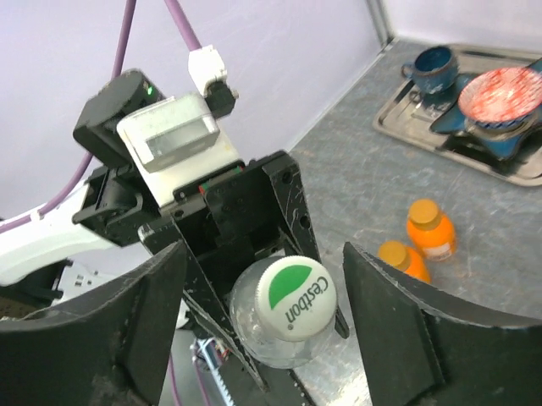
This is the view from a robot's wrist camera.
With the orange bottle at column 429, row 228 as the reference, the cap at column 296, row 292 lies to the left in the picture.
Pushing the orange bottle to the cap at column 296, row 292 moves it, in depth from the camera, closer
